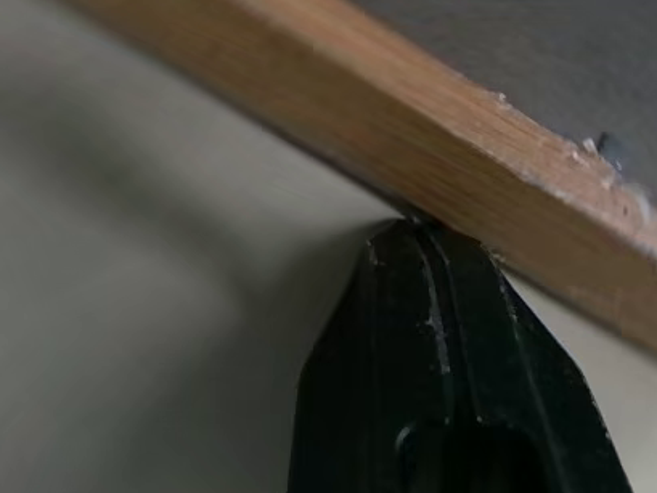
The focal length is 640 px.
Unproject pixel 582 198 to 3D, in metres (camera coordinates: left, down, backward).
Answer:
(-0.035, -0.007, -0.086)

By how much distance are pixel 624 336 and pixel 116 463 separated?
8.1cm

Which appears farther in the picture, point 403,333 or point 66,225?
point 66,225

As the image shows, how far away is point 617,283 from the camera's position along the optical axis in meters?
0.09

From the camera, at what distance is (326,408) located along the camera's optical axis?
0.06 metres

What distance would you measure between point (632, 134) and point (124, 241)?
0.08 meters

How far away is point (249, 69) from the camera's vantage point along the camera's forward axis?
85 mm

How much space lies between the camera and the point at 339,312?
0.08 m

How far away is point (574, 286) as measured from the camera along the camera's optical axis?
9.6 centimetres

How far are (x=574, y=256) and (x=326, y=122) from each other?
0.135 ft

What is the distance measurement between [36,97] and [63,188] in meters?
0.01

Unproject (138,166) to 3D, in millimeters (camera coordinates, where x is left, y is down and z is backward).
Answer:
(26, -11, -90)

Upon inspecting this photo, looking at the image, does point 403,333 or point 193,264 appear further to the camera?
point 193,264

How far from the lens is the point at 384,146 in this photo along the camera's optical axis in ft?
0.28

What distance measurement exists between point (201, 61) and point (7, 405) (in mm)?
51

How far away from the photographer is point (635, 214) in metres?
0.09

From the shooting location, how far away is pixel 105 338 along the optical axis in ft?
0.28

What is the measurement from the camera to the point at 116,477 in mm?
82

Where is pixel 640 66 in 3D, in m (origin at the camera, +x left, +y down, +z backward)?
(-0.053, -0.031, -0.104)

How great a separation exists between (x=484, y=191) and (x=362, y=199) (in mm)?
18
